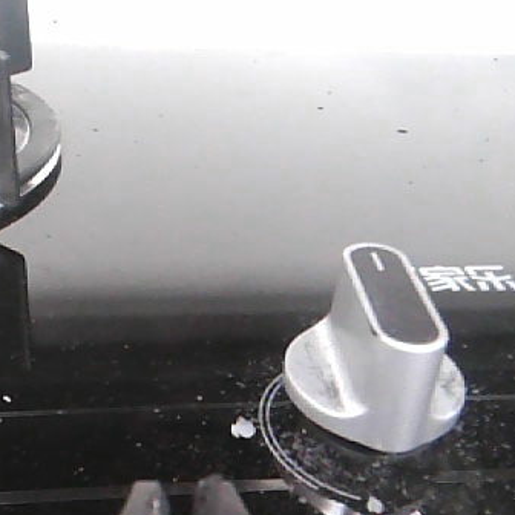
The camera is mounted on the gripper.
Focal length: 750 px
Query: Edge to edge, how wide is the silver knob near x=371, y=374?
Result: About 3.9 cm.
